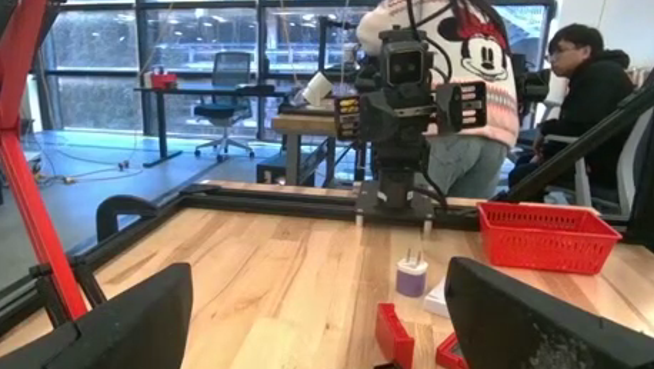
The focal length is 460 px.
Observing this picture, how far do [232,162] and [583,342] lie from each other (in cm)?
414.6

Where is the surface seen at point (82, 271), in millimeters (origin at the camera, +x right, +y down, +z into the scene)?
(-150, 53, 268)

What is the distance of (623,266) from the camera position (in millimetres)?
641

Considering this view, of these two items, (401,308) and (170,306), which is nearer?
(170,306)

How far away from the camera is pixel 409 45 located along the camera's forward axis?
600 millimetres

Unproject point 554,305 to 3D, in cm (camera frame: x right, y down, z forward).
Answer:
(3.9, 2.1, 8.3)

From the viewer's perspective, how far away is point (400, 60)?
587 mm

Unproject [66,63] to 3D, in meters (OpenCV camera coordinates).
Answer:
(-2.757, -1.280, 4.659)

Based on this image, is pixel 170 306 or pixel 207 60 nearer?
pixel 170 306

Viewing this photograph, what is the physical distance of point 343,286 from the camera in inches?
21.56

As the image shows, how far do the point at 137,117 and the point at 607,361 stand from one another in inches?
200.27

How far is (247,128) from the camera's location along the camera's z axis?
445.9cm

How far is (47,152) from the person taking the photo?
4.34 m

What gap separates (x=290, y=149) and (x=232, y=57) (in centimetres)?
259.2

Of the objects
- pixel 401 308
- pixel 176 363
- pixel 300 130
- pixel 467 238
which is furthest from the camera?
pixel 300 130

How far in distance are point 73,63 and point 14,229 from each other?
2460mm

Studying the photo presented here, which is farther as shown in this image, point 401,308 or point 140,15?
point 140,15

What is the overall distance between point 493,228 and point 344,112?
0.769 feet

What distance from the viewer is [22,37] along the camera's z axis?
24.9 centimetres

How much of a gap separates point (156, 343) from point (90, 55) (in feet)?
17.44

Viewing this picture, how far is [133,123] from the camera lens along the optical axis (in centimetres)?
469.5

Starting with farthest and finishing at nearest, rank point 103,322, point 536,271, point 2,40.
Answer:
point 536,271, point 2,40, point 103,322

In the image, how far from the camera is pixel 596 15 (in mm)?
3763
